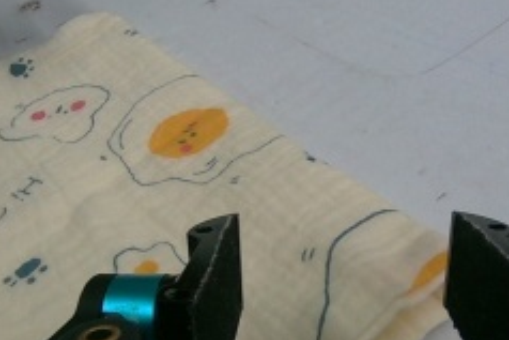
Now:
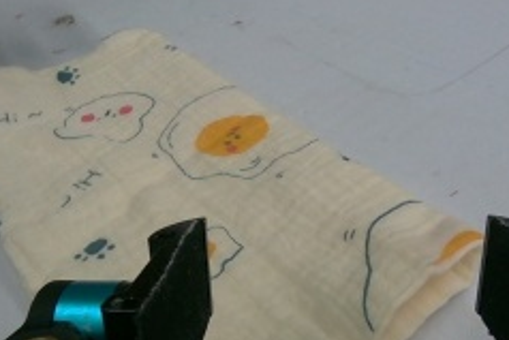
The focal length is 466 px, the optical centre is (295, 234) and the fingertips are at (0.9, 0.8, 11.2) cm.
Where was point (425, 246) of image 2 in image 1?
[396, 270]
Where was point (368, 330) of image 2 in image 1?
out of view
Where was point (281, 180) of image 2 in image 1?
[236, 186]
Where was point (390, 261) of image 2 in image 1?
[351, 291]
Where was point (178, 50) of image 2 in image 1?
[138, 35]
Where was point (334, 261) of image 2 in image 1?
[290, 288]
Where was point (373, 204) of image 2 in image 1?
[338, 215]
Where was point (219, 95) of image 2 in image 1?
[177, 85]
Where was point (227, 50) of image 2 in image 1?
[195, 33]
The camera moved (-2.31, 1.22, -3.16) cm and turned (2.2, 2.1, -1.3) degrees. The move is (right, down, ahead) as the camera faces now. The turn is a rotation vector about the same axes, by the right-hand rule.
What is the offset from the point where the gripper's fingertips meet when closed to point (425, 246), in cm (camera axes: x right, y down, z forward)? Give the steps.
Match in image 1: (396, 270)
Lens distortion: small
With the camera's turn undone = (396, 270) rotated by (-2.2, -2.1, 1.3) degrees = (378, 290)
Disparity in x = 378 − 425 = -47 px
Pixels from centre = 378 − 295 = 83 px
Depth = (focal length × move right − pixels from centre × move ahead) / disparity = (466 × (-2.31) − 83 × (-3.16)) / (-47) = (-1076.46 − (-262.28)) / (-47) = -814.18 / (-47) = 17.3 cm
Right of the camera = (x − centre x) × depth / focal length = (425 − 295) × 17.3 / 466 = 4.8 cm
Down from the camera = (y − centre y) × depth / focal length = (246 − 234) × 17.3 / 466 = 0.4 cm
From the fingertips = (right, down, depth) − fingertips = (4.8, 0.4, 17.3) − (0.9, 0.8, 11.2) = (3.9, -0.4, 6.1) cm
Between the fingers? no
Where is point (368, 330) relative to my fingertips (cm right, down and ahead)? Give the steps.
Match in image 1: out of view, so can't triangulate
Depth by eye ≈ 15.7 cm
Right of the camera = (x − centre x) × depth / focal length = (368 − 295) × 15.7 / 466 = 2.5 cm
Down from the camera = (y − centre y) × depth / focal length = (330 − 234) × 15.7 / 466 = 3.2 cm
From the fingertips = (right, down, depth) − fingertips = (2.5, 3.2, 15.7) − (0.9, 0.8, 11.2) = (1.6, 2.4, 4.5) cm
Between the fingers? no
